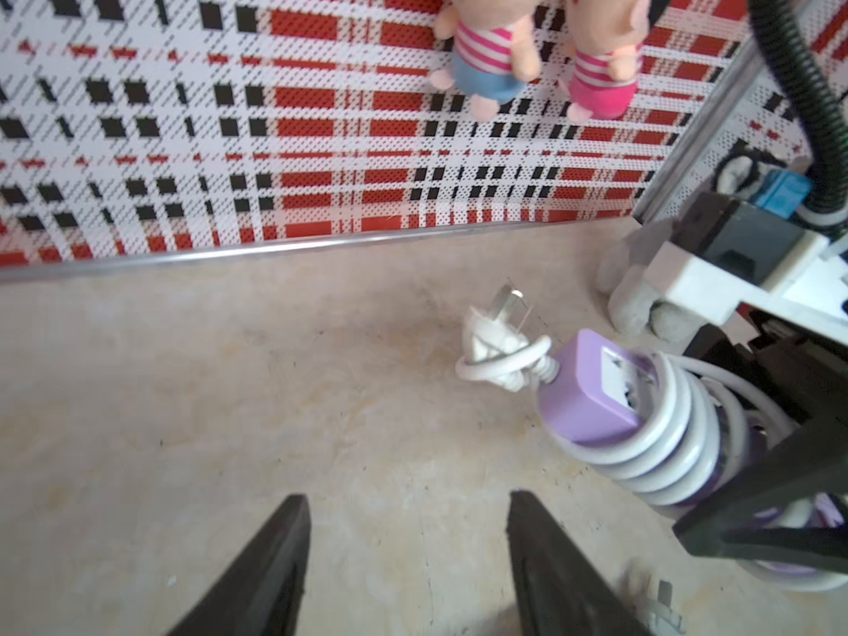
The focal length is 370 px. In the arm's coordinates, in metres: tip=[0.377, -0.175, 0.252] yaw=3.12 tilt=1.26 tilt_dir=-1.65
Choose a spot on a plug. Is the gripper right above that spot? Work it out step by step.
Plug: pixel (492, 330)
Going straight down, the gripper lands at: (348, 632)
Gap right in the picture: about 0.047 m
Gap up in the picture: about 0.085 m
Picture right, in the arm's axes = (cos(yaw), sin(yaw)) = (cos(3.12), sin(3.12)) = (-1.000, 0.022)
Picture up, in the arm's axes = (-sin(yaw), cos(yaw)) = (-0.022, -1.000)
Move = gap right * picture right + gap up * picture up = 0.047 * (-1.000, 0.022) + 0.085 * (-0.022, -1.000) = (-0.049, -0.084) m
New position = tip + move = (0.377, -0.175) + (-0.049, -0.084) = (0.328, -0.259) m
Distance to move = sqrt((-0.049)^2 + (-0.084)^2) = 0.097 m
Lined up (within 0.02 m)? 0.097 >= 0.02, so no
